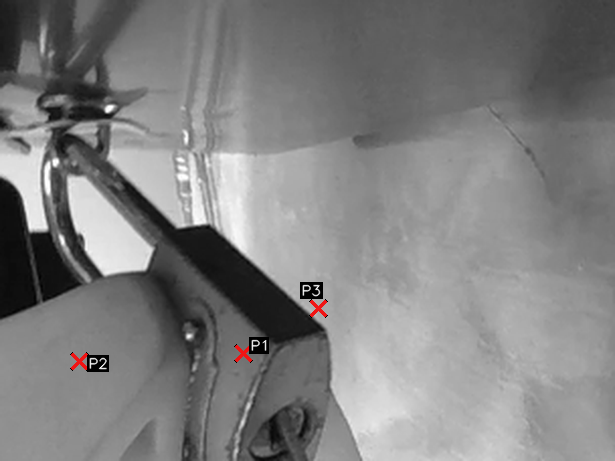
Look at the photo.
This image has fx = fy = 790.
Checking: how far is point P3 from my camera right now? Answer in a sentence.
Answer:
Along the camera's viewing axis, point P3 is 0.266 m out.
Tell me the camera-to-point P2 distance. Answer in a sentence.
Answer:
Measured from the camera, point P2 is 0.094 m away.
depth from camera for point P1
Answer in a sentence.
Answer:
In this image, the depth of point P1 is roughly 0.086 m.
